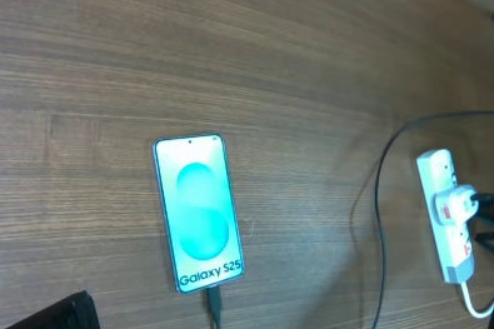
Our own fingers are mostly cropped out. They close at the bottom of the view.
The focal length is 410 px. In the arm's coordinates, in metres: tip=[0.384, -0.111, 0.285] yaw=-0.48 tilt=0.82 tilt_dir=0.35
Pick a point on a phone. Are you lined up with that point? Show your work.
Phone: pixel (203, 233)
Going straight down, the gripper lands at: (90, 245)
Error right in the picture ≈ 0.097 m
Error up in the picture ≈ 0.009 m
Picture right, in the arm's axes = (cos(yaw), sin(yaw)) = (cos(-0.48), sin(-0.48)) = (0.887, -0.462)
Picture up, in the arm's axes = (-sin(yaw), cos(yaw)) = (0.462, 0.887)
Move = error right × picture right + error up × picture up = 0.097 × (0.887, -0.462) + 0.009 × (0.462, 0.887) = (0.090, -0.037) m
Goal = tip + move = (0.384, -0.111) + (0.090, -0.037) = (0.474, -0.148) m
Distance to move = √(0.090² + (-0.037)²) = 0.097 m
Lined up (within 0.02 m)? 0.097 ≥ 0.02, so no
